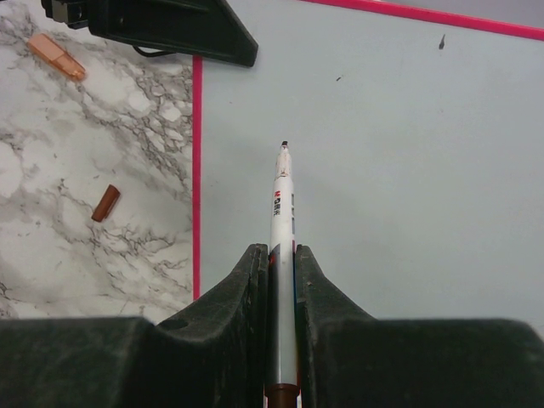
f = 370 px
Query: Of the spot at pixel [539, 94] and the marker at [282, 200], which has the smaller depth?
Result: The marker at [282, 200] is nearer.
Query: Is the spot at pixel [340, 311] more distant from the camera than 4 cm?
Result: yes
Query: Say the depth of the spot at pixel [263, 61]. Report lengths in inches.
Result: The depth is 8.8 in.
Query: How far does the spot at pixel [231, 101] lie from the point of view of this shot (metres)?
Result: Around 0.237 m.
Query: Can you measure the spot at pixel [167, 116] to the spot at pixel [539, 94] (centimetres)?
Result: roughly 38.8 cm
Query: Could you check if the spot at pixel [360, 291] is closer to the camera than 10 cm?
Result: no
